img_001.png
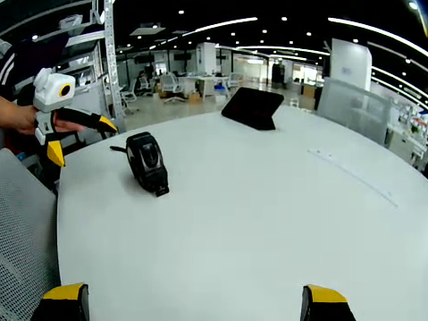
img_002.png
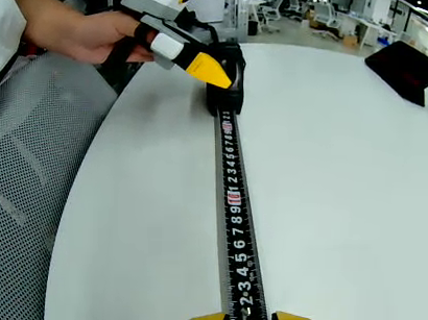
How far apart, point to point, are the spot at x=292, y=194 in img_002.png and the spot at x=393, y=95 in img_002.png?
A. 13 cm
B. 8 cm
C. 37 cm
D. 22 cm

C

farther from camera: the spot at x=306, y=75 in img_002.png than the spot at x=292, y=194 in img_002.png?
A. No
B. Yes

B

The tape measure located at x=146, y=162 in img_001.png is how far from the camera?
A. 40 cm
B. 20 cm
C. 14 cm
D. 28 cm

D

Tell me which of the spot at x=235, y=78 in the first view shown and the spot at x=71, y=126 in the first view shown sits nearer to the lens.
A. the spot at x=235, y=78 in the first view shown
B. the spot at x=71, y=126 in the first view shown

B

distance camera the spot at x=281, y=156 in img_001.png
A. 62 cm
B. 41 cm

B

